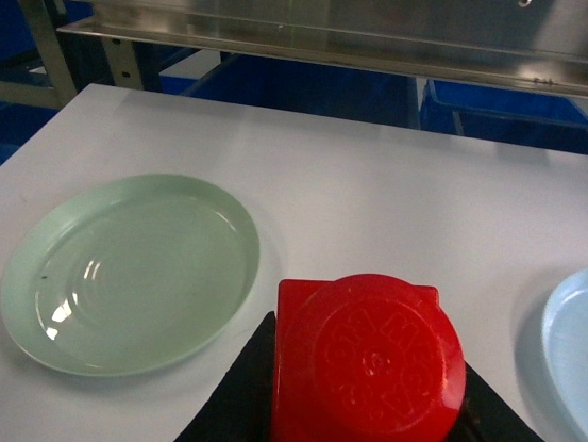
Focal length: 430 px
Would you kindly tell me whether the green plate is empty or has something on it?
The green plate is empty.

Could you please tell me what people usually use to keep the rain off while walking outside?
An umbrella

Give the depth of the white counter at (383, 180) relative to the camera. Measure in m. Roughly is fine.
Roughly 0.42 m

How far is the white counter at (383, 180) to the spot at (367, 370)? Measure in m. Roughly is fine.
Roughly 0.37 m

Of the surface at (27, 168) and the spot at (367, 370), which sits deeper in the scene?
The surface at (27, 168)

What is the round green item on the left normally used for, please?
Serving food

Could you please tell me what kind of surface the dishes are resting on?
They are resting on a smooth, white, flat surface like a table or counter.

